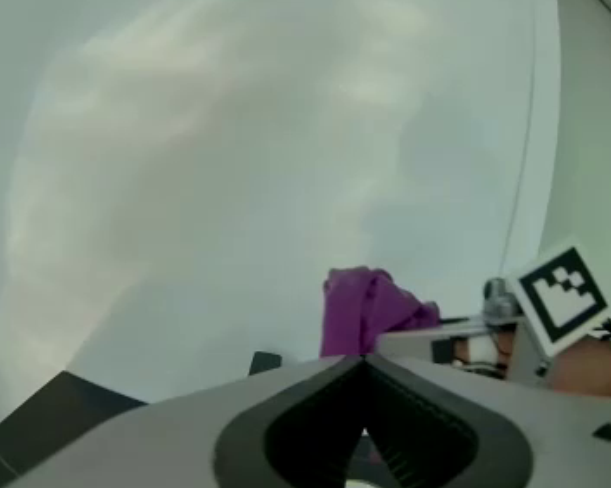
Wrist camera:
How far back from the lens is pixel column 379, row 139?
It's about 380 mm away.
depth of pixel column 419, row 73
About 364 mm from the camera.
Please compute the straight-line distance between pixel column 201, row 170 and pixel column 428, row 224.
My estimate is 370 mm.
